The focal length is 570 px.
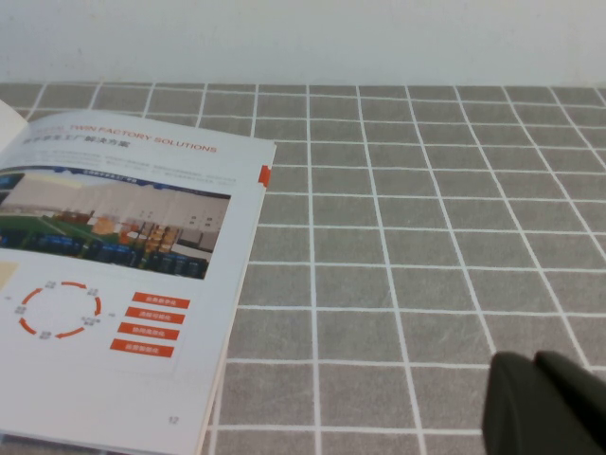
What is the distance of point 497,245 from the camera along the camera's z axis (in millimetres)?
396

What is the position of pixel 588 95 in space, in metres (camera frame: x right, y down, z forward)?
(0.296, -0.149, 0.596)

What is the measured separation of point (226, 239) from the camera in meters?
0.381

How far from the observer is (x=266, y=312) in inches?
13.18

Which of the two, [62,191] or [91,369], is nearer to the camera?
[91,369]

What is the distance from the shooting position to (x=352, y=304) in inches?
13.54

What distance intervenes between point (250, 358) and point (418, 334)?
0.097 m

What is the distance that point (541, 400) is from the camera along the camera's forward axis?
0.094m

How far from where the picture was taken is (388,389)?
0.977 ft

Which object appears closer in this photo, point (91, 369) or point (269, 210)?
point (91, 369)

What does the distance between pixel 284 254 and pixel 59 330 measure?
0.141 metres

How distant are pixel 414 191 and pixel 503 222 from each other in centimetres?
6.9

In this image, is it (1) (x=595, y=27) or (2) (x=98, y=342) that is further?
(1) (x=595, y=27)

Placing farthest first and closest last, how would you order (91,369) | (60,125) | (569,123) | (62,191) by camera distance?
(569,123), (60,125), (62,191), (91,369)

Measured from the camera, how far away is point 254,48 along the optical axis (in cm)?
55.6

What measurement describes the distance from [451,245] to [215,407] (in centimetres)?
19.9

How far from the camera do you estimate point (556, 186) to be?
0.460 m

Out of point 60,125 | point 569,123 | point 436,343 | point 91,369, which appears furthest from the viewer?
point 569,123

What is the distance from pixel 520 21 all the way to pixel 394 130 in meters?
0.173

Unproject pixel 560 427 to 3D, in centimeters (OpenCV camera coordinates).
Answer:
(3.8, 2.8, 8.6)

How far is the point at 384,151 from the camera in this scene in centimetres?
48.8

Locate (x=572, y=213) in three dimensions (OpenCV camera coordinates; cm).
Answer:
(20.2, -2.0, 43.2)
